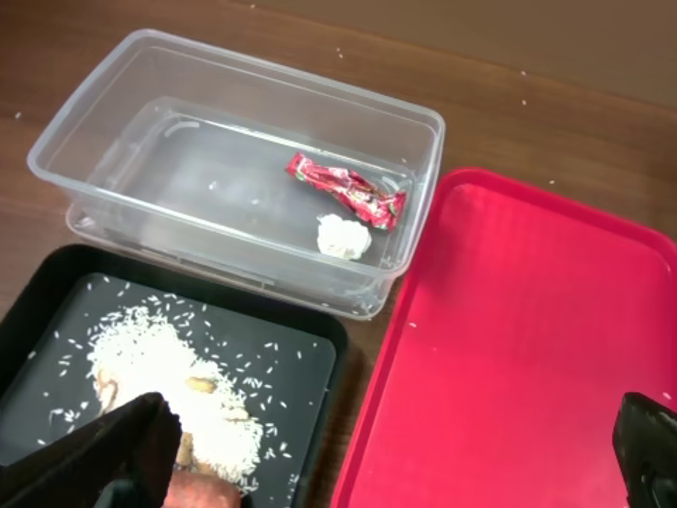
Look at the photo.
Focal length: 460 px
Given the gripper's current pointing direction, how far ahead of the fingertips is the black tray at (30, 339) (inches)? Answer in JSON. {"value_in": 9.4}
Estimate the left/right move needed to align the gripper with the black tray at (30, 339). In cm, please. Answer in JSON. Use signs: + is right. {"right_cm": -30.8}
